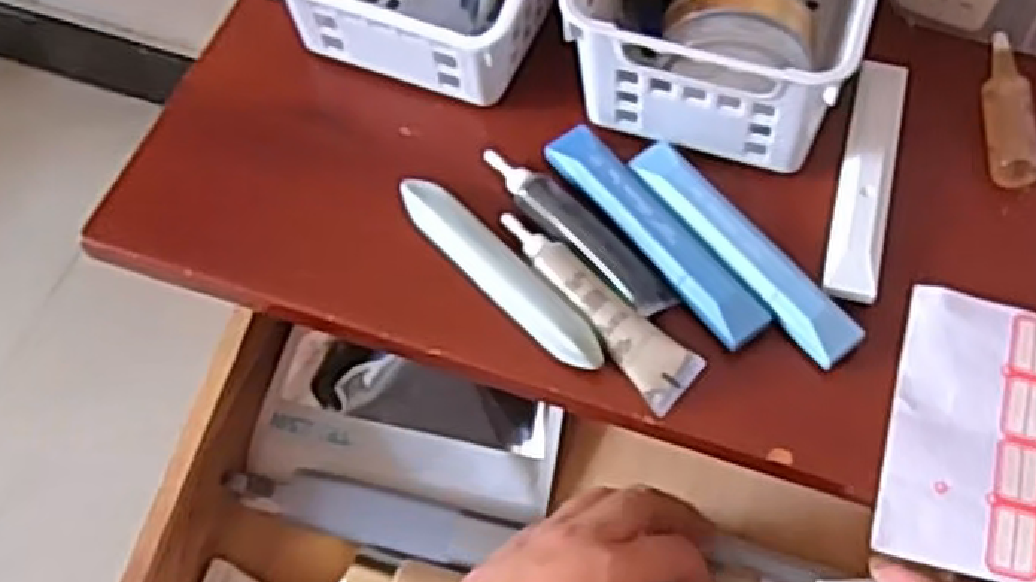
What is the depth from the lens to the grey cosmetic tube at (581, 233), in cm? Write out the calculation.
Edges: (487, 148), (667, 310)
True size across the line of sight ≈ 10.5 cm
Apparent size = √((667 - 487)² + (310 - 148)²) = 242 px
Focal length ≈ 1150 px
Distance = focal length × true size / apparent size = 1150 × 10.5 / 242 = 49.9 cm
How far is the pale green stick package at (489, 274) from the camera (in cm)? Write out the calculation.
Edges: (402, 182), (602, 368)
True size across the line of sight ≈ 11.7 cm
Apparent size = √((602 - 402)² + (368 - 182)²) = 273 px
Distance = focal length × true size / apparent size = 1150 × 11.7 / 273 = 49.3 cm
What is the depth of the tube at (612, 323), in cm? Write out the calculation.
Edges: (508, 212), (670, 411)
True size across the line of sight ≈ 10.8 cm
Apparent size = √((670 - 508)² + (411 - 212)²) = 257 px
Distance = focal length × true size / apparent size = 1150 × 10.8 / 257 = 48.3 cm
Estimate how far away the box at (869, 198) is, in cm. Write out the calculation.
Edges: (883, 62), (848, 302)
True size across the line of sight ≈ 10.9 cm
Apparent size = √((883 - 848)² + (302 - 62)²) = 243 px
Distance = focal length × true size / apparent size = 1150 × 10.9 / 243 = 51.6 cm
